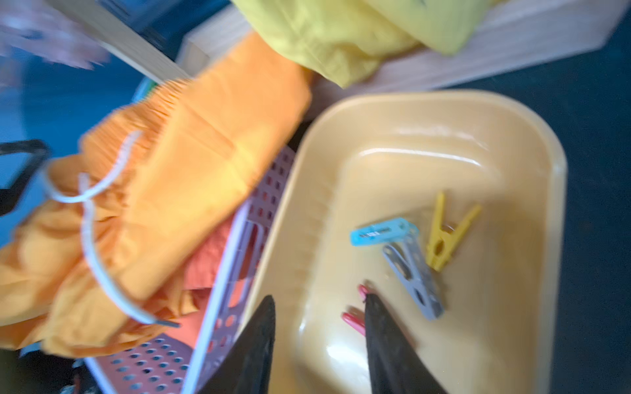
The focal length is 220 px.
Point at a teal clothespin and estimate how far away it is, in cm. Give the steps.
Location: (382, 231)
Endpoints: (350, 237), (416, 227)
Apparent span = √((416 − 350)² + (237 − 227)²) = 67 px
True span ≈ 5.7 cm
Depth = focal length × true span / apparent span = 220 × 5.7 / 67 = 18.7 cm
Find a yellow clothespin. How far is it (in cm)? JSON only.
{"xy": [448, 235], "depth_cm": 16.9}
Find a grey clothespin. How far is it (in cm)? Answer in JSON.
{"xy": [413, 279], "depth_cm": 16.9}
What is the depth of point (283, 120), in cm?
16.8
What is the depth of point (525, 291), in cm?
12.2
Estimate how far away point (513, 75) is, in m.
0.189
